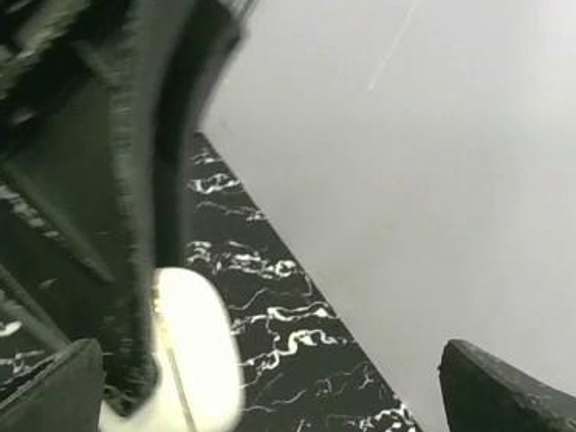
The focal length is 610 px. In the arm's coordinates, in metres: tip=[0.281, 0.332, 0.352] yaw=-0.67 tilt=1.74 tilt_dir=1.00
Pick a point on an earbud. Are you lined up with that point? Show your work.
Earbud: at (194, 406)
Where the gripper would land, going straight down: (211, 421)
Error right in the image ≈ -0.005 m
Error up in the image ≈ 0.002 m
Image right, in the arm's axes = (cos(yaw), sin(yaw)) = (cos(-0.67), sin(-0.67)) = (0.784, -0.621)
Image up, in the arm's axes = (-sin(yaw), cos(yaw)) = (0.621, 0.784)
Move = error right × image right + error up × image up = -0.005 × (0.784, -0.621) + 0.002 × (0.621, 0.784) = (-0.003, 0.005) m
Goal = tip + move = (0.281, 0.332) + (-0.003, 0.005) = (0.278, 0.337) m
Distance to move = √((-0.003)² + 0.005²) = 0.006 m
Lined up (within 0.02 m)? 0.006 < 0.02, so yes
